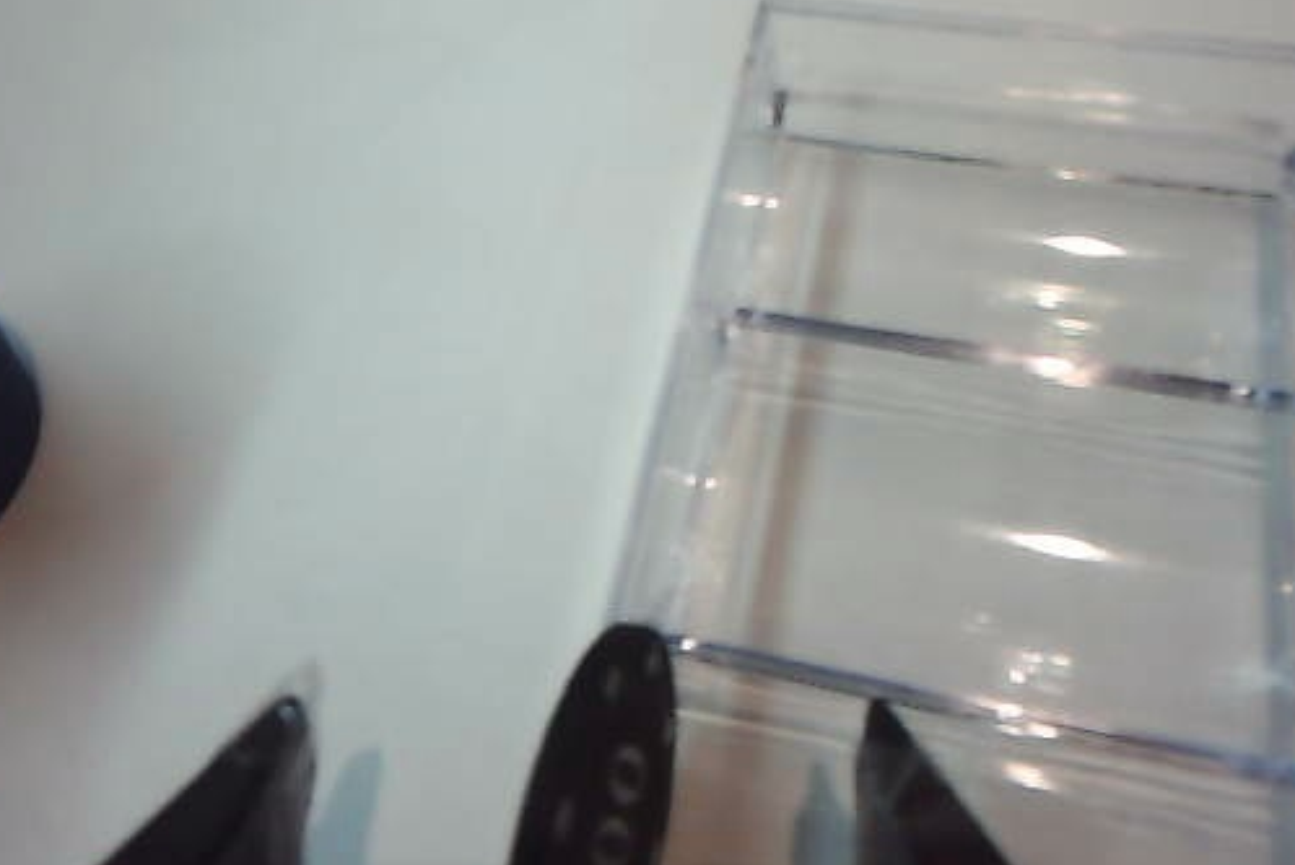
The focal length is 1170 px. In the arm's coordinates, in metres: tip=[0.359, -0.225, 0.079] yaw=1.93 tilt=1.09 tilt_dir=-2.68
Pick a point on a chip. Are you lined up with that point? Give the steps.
Chip: at (605, 775)
Going straight down, the gripper lands at: (591, 758)
Error right in the image ~ 0.000 m
Error up in the image ~ 0.000 m
Image right, in the arm's axes = (cos(yaw), sin(yaw)) = (cos(1.93), sin(1.93)) = (-0.352, 0.936)
Image up, in the arm's axes = (-sin(yaw), cos(yaw)) = (-0.936, -0.352)
Move = error right * image right + error up * image up = 0.000 * (-0.352, 0.936) + 0.000 * (-0.936, -0.352) = (0.000, 0.000) m
Goal = tip + move = (0.359, -0.225) + (0.000, 0.000) = (0.359, -0.225) m
Length of the move = sqrt(0.000**2 + 0.000**2) = 0.000 m
Lined up (within 0.02 m)? 0.000 < 0.02, so yes
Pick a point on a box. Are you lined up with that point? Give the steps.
Box: at (1060, 427)
Going straight down, the gripper lands at: (591, 758)
Error right in the image ~ 0.047 m
Error up in the image ~ 0.046 m
Image right, in the arm's axes = (cos(yaw), sin(yaw)) = (cos(1.93), sin(1.93)) = (-0.352, 0.936)
Image up, in the arm's axes = (-sin(yaw), cos(yaw)) = (-0.936, -0.352)
Move = error right * image right + error up * image up = 0.047 * (-0.352, 0.936) + 0.046 * (-0.936, -0.352) = (-0.060, 0.028) m
Goal = tip + move = (0.359, -0.225) + (-0.060, 0.028) = (0.299, -0.197) m
Length of the move = sqrt((-0.060)**2 + 0.028**2) = 0.066 m
Lined up (within 0.02 m)? 0.066 >= 0.02, so no
